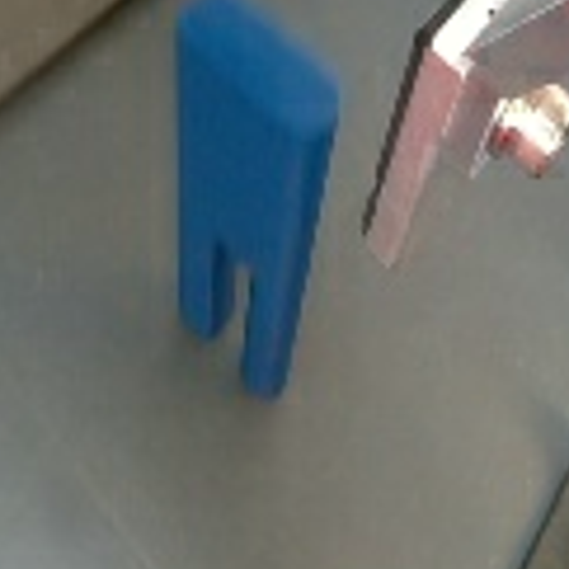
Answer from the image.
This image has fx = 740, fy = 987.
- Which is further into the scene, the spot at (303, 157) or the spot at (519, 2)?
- the spot at (303, 157)
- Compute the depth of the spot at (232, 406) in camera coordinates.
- 23.4 cm
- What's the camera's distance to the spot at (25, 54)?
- 26.5 cm
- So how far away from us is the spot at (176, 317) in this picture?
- 24.4 cm
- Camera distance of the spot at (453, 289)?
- 26.2 cm
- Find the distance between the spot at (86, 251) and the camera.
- 25.0 cm
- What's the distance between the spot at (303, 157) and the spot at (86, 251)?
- 11.8 cm
